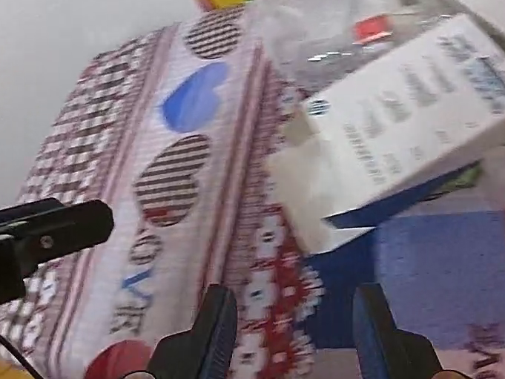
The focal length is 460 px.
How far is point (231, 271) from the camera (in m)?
0.277
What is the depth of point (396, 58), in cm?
25.4
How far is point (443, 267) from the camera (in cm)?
22.9
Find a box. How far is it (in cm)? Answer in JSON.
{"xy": [368, 145], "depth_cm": 24.0}
